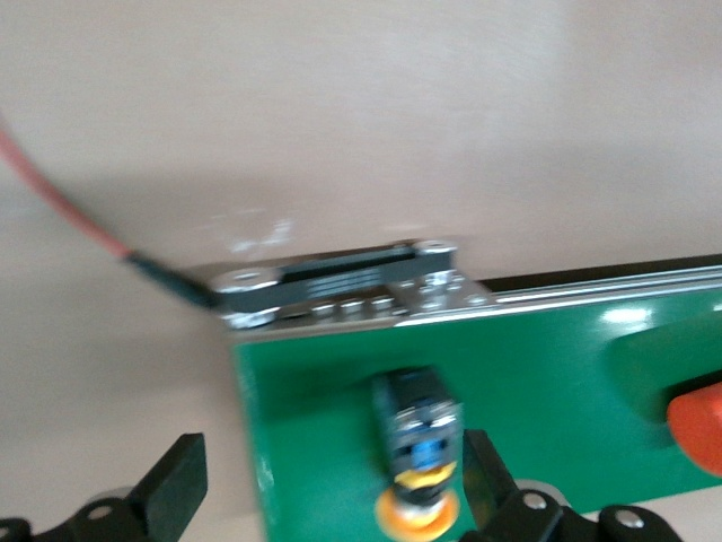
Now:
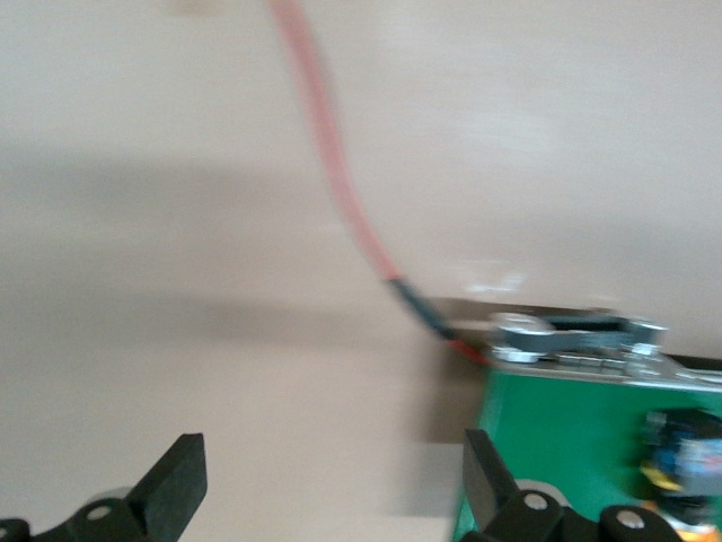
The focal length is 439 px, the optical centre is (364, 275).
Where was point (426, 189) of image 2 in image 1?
[130, 140]
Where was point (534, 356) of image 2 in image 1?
[263, 315]
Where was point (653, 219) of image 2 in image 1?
[430, 123]
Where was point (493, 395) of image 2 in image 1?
[237, 372]
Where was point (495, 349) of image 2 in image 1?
[230, 316]
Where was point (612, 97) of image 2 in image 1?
out of view
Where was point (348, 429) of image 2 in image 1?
[147, 436]
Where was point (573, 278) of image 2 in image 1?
[355, 212]
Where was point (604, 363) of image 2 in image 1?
[368, 306]
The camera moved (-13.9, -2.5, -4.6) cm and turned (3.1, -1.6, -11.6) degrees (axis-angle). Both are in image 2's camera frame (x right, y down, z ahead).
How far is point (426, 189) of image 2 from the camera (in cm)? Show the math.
Match in image 1: (130, 140)
Lens distortion: small
Corrected for the turn = (130, 140) rotated by (-3.1, 1.6, 11.6) degrees = (178, 126)
Disparity in x = 178 - 426 = -248 px
Pixels from centre = 178 - 364 = -186 px
Depth = (focal length · move right - pixels from centre · move ahead) / disparity = (439 · (-13.9) - (-186) · (-4.6)) / (-248) = (-6102.1 - 855.6) / (-248) = -6957.7 / (-248) = 28.1 cm
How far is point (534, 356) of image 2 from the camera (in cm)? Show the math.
Match in image 1: (263, 315)
Lens distortion: small
Corrected for the turn = (263, 315) rotated by (-3.1, 1.6, 11.6) degrees = (267, 319)
Disparity in x = 267 - 534 = -267 px
Pixels from centre = 267 - 364 = -97 px
Depth = (focal length · move right - pixels from centre · move ahead) / disparity = (439 · (-13.9) - (-97) · (-4.6)) / (-267) = (-6102.1 - 446.2) / (-267) = -6548.3 / (-267) = 24.5 cm
